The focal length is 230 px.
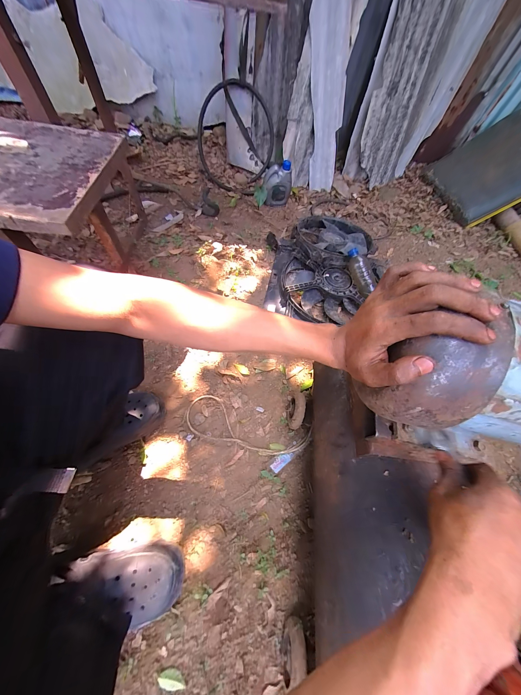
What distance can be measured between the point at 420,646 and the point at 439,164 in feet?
6.150

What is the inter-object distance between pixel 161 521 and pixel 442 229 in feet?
5.377

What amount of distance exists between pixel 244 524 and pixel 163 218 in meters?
1.170

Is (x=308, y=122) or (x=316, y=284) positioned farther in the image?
(x=308, y=122)

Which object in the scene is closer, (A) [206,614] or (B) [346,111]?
(A) [206,614]

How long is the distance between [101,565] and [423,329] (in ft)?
2.086

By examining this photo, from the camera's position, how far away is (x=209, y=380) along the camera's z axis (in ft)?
2.271

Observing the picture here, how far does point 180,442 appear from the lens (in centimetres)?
60.4

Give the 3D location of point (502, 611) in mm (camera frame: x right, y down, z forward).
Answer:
(168, 183, 161)

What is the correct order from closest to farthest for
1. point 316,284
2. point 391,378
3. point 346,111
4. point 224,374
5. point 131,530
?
point 391,378
point 131,530
point 224,374
point 316,284
point 346,111

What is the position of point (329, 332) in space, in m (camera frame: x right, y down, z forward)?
(0.083, -0.018, 0.282)

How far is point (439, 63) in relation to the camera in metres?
0.934

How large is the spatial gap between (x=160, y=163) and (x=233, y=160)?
1.249ft

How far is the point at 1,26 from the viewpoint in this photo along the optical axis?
1.234 ft

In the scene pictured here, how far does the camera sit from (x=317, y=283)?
831mm

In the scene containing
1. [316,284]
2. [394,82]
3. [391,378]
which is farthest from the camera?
[394,82]

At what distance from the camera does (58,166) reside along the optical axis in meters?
0.405

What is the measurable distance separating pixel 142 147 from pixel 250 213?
25.86 inches

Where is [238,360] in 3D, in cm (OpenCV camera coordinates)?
(-7.0, 4.2, 73.9)

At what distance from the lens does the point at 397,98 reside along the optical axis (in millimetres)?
1030

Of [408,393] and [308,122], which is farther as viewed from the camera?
[308,122]

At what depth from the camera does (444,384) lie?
19.7cm

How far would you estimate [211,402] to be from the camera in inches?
25.97
